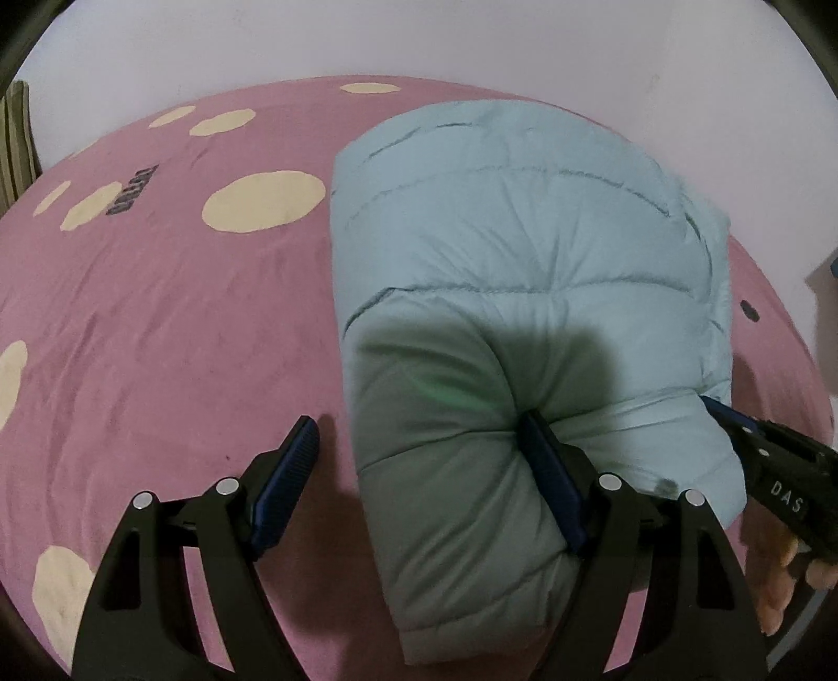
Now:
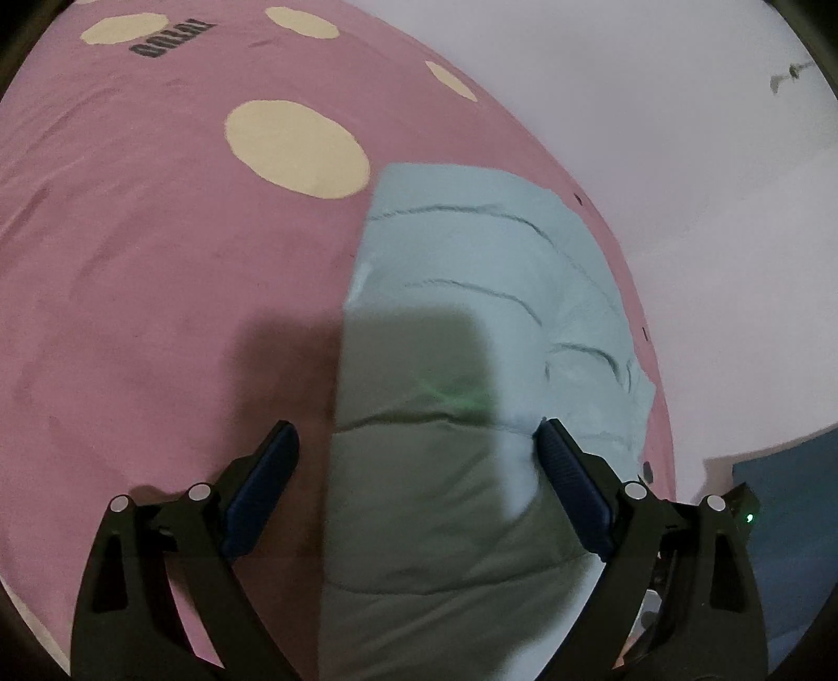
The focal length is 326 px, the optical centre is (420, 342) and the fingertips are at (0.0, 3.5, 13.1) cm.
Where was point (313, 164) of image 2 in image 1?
[279, 204]
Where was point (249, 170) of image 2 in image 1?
[231, 233]
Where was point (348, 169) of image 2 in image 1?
[305, 193]
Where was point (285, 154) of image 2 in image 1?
[253, 210]
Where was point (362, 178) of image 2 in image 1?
[319, 193]
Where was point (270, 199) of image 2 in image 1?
[254, 241]
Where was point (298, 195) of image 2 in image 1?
[274, 228]
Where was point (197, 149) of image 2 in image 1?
[189, 241]
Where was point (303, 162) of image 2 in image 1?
[269, 207]
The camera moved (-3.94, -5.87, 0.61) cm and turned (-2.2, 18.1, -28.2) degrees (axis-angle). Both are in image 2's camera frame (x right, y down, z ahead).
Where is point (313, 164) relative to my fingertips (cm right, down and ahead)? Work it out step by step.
Same point in image 1: (279, 204)
Lens distortion: too large to triangulate
Depth by eye ≈ 17.0 cm
Right of the camera ≈ -6.5 cm
Down from the camera ≈ -10.9 cm
From the fingertips = (right, down, depth) - fingertips = (-6.5, -10.9, 17.0) - (0.0, 3.5, 13.1) = (-6.5, -14.4, 3.9) cm
Would closing now pinch that exact spot? no
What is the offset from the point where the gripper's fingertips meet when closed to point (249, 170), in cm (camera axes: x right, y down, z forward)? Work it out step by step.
Same point in image 1: (231, 233)
Lens distortion: too large to triangulate
Depth by eye ≈ 14.0 cm
Right of the camera ≈ -9.3 cm
Down from the camera ≈ -9.3 cm
From the fingertips = (right, down, depth) - fingertips = (-9.3, -9.3, 14.0) - (0.0, 3.5, 13.1) = (-9.3, -12.8, 0.9) cm
Would closing now pinch that exact spot? no
